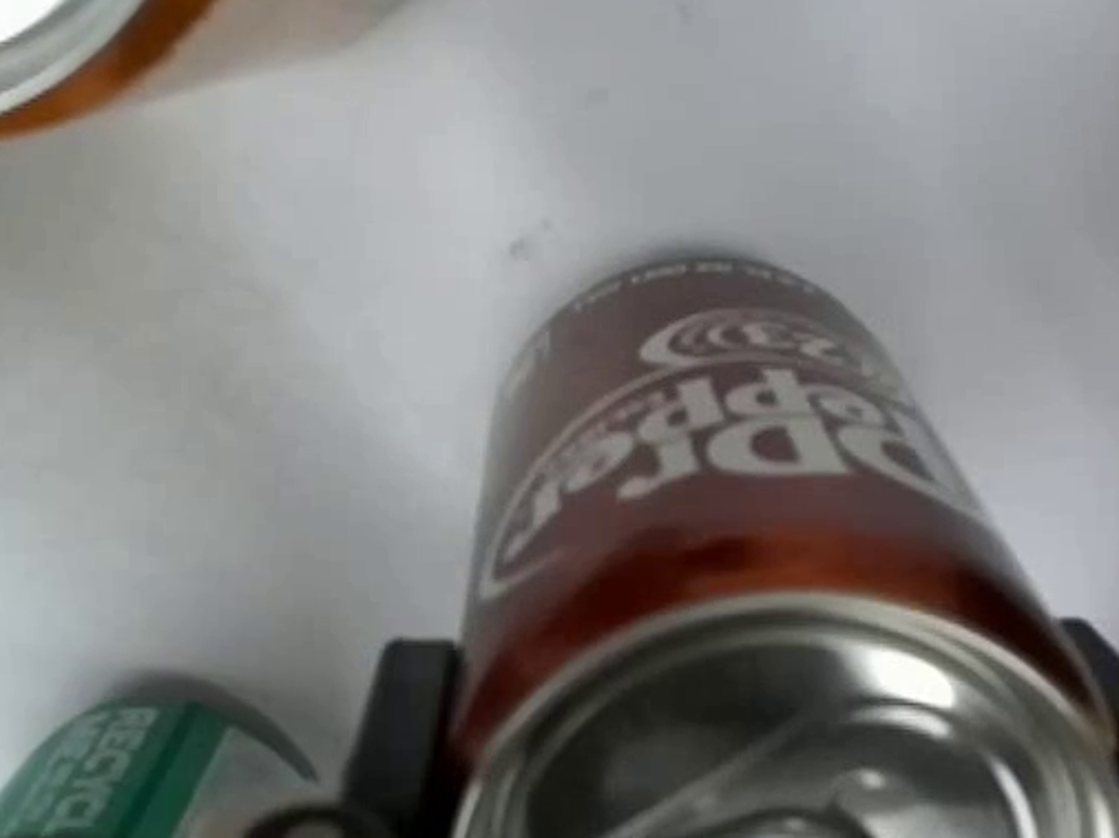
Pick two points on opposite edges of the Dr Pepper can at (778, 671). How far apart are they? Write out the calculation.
Physical size ≈ 5.1 cm
Edge pixels: (465, 671), (1078, 671)
Apparent size = 1078 - 465 = 613 px
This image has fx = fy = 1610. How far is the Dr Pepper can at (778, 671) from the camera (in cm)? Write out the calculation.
Depth = focal length * physical size / apparent size = 1610 * 5.1 / 613 = 13.4 cm
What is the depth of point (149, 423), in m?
0.236
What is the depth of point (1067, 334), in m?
0.207
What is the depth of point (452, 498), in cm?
23.3
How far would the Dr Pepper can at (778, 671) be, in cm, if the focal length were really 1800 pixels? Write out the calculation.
Depth = focal length * physical size / apparent size = 1800 * 5.1 / 613 = 15.0 cm
